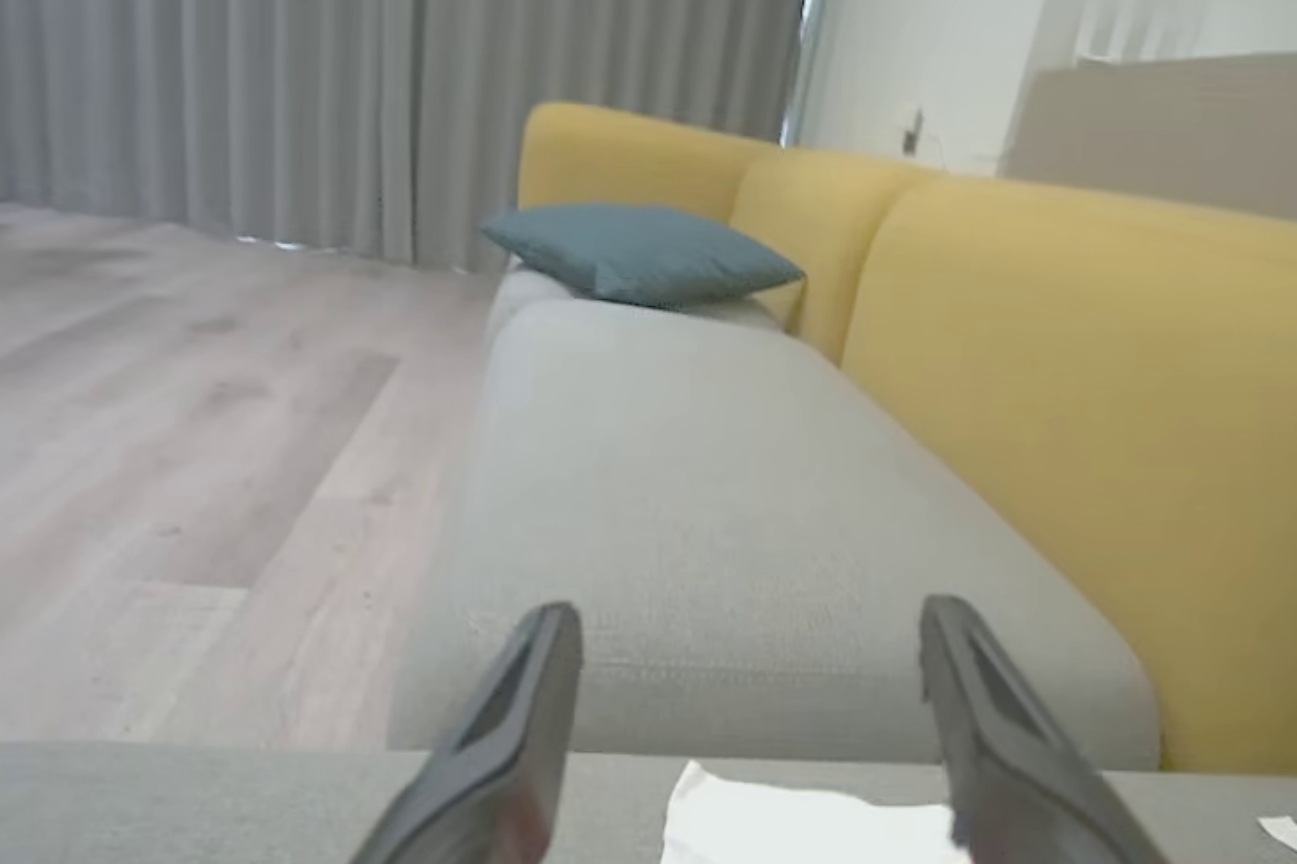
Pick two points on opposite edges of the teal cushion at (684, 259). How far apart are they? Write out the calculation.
True size: about 61.5 cm
Opposite edges: (492, 238), (803, 273)
Size in pixels = sqrt((803 - 492)^2 + (273 - 238)^2) = 313 px
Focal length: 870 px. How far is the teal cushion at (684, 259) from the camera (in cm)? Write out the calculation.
Distance from the camera = focal length * true size / size in pixels = 870 * 61.5 / 313 = 170.9 cm
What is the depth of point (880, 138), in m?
2.360
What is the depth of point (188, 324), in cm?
209.8
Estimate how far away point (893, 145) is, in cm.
227.7
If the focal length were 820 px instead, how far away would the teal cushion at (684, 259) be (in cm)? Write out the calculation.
Distance from the camera = focal length * true size / size in pixels = 820 * 61.5 / 313 = 161.1 cm
